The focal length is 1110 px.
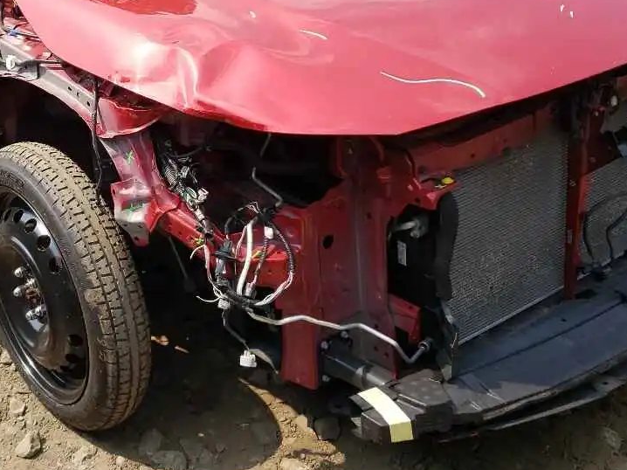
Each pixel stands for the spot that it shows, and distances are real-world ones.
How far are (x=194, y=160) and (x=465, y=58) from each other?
26.6 inches

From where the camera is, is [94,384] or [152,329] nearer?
[94,384]

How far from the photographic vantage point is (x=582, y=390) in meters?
2.78

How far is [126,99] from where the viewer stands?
2.60m

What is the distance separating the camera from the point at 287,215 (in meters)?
2.56

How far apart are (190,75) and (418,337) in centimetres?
82

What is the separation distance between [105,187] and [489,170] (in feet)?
3.38

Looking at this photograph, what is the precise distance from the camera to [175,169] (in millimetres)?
2640

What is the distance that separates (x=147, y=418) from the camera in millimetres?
3214

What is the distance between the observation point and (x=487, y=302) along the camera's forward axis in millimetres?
2834

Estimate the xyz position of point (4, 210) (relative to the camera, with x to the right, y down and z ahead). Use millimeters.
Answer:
(-864, -64, 3051)

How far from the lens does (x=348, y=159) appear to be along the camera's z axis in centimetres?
255

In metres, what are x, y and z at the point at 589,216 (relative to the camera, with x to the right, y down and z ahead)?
(0.71, -0.05, 3.03)

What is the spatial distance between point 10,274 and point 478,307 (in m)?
1.29

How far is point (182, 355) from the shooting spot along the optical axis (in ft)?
11.3

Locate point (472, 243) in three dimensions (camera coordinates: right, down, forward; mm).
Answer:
(377, 16, 2750)

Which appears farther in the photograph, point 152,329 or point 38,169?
point 152,329

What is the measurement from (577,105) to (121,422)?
4.73 ft

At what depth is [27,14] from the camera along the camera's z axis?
8.78 feet

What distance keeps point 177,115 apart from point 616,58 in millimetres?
1005
